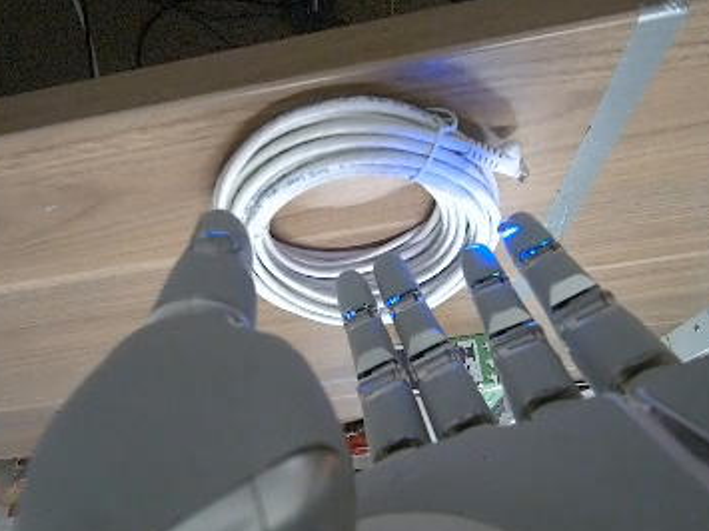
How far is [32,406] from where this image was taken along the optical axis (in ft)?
1.903

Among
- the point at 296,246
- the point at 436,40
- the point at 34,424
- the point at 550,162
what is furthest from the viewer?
the point at 34,424

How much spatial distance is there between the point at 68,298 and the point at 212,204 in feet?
0.540

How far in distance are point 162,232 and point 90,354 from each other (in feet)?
0.774

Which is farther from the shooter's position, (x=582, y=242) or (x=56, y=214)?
(x=582, y=242)

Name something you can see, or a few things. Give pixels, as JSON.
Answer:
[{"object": "cable", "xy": [356, 186]}]

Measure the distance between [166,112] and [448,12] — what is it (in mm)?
124

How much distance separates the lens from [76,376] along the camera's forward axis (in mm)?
485

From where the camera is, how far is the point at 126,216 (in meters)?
0.255

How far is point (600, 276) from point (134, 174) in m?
0.358

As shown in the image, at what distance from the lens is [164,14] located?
1.082 meters

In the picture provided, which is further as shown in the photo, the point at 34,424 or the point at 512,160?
the point at 34,424

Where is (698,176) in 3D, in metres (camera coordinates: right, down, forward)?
(0.207, -0.048, 0.271)

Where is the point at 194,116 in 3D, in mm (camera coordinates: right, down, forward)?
(-70, -59, 201)

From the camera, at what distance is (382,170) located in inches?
7.95

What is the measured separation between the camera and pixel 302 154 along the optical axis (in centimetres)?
19.6

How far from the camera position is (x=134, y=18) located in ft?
3.551

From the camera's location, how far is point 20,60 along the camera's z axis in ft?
3.689
